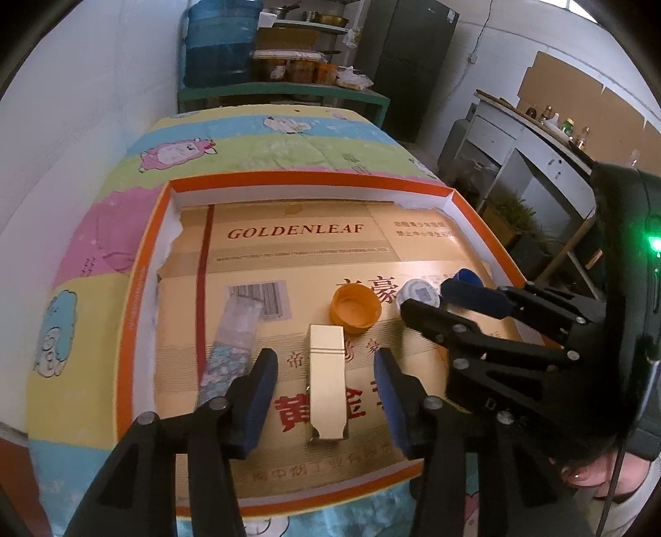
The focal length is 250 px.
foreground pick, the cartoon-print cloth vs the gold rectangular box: the gold rectangular box
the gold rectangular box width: 1.8 cm
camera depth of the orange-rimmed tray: 13.3 cm
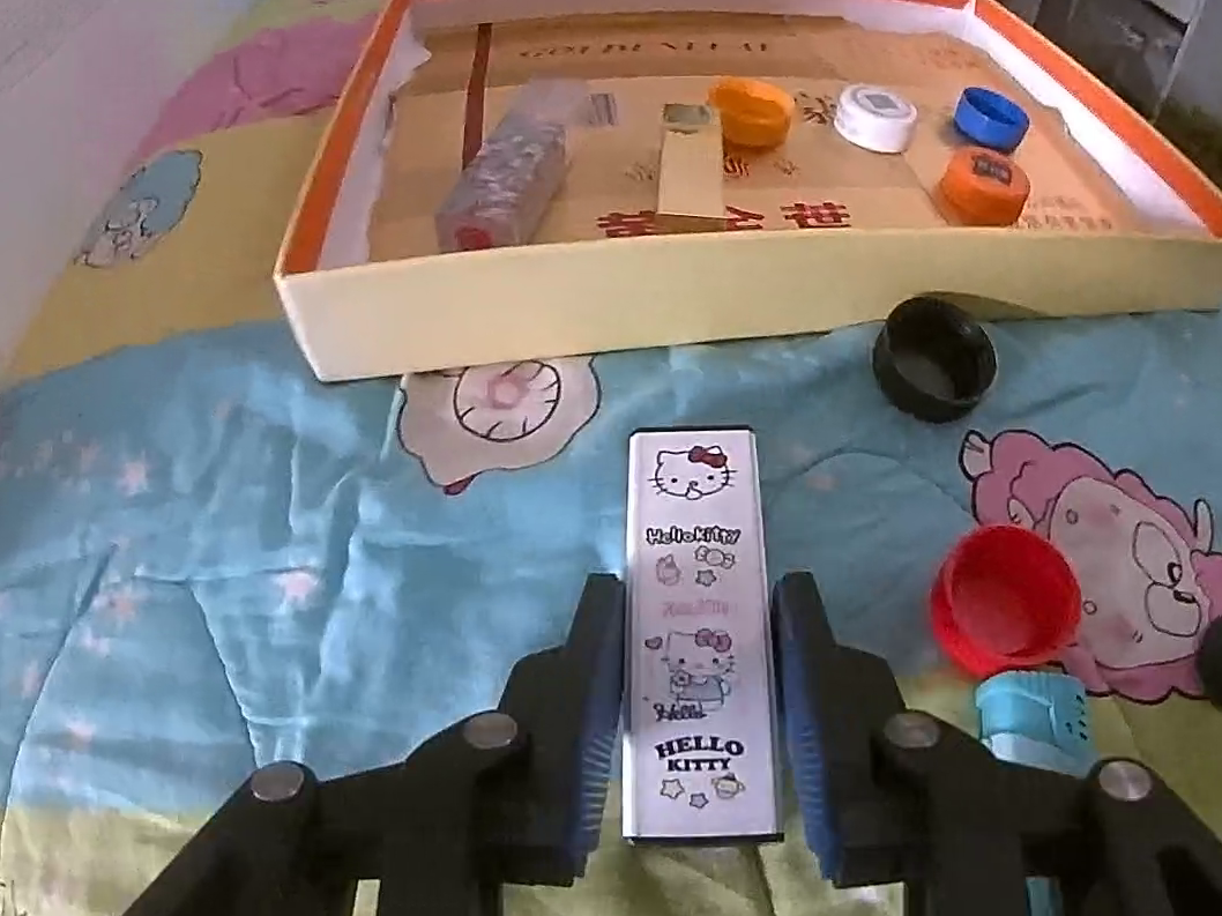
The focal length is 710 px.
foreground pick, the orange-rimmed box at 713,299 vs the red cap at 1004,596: the red cap
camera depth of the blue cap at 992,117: 25.8 cm
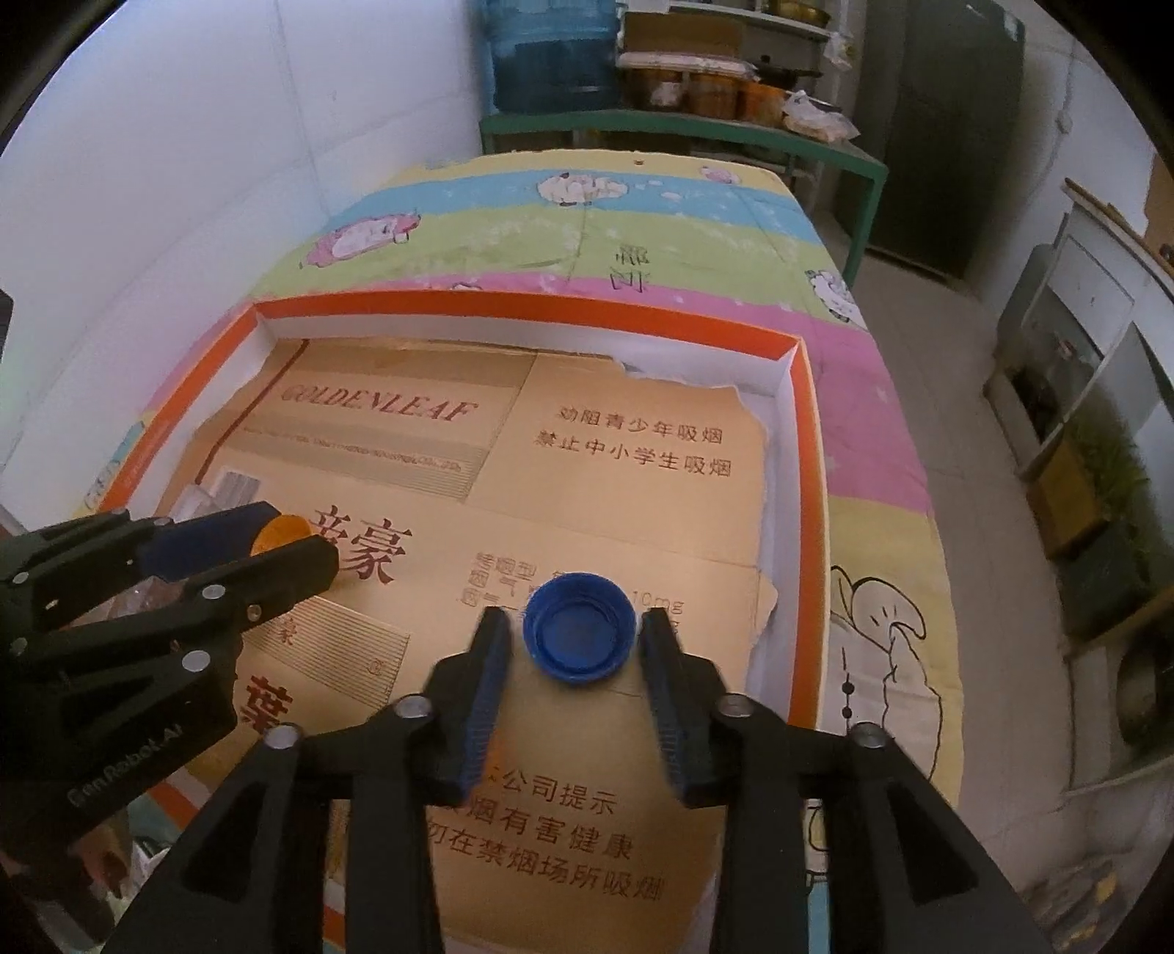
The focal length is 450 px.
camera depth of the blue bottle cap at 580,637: 11.9 cm
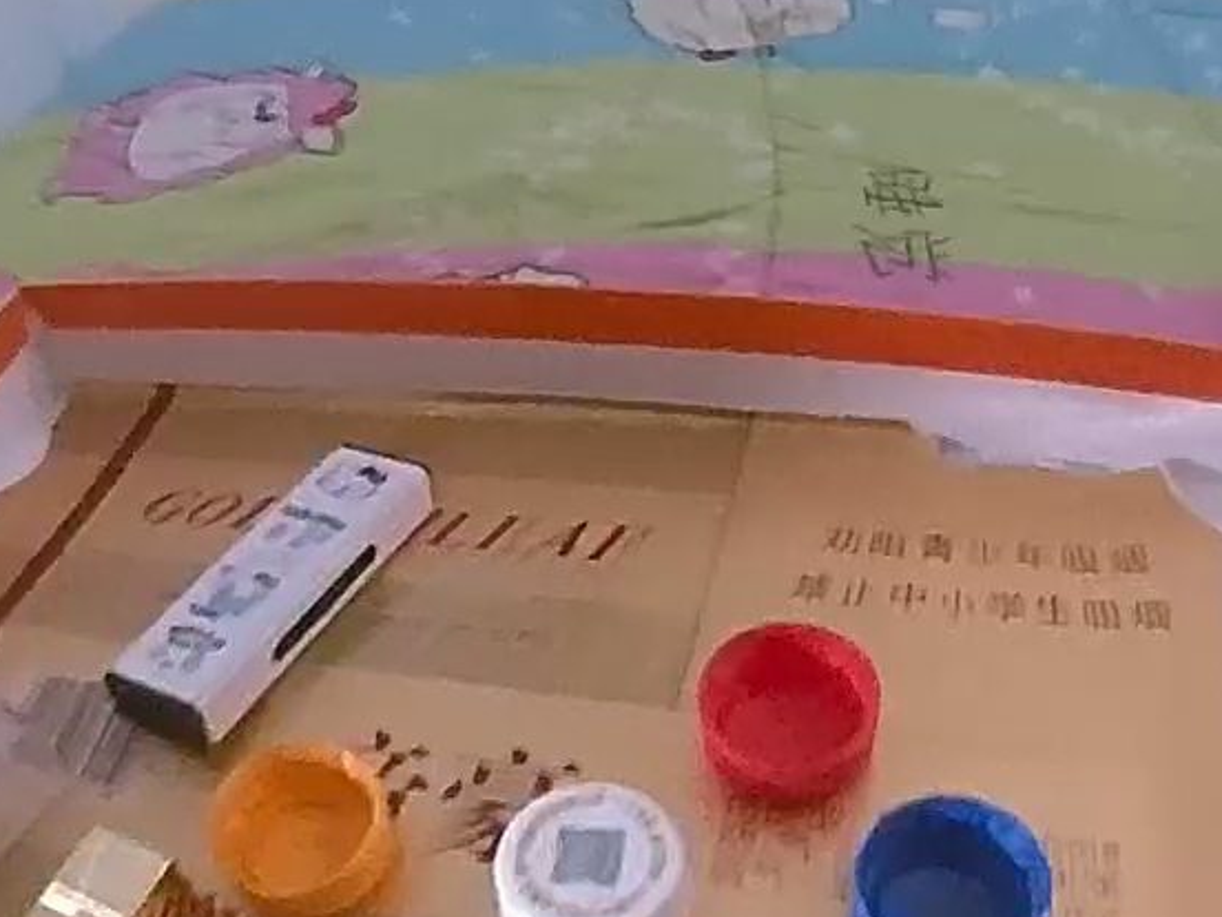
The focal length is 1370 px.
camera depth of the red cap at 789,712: 23.2 cm
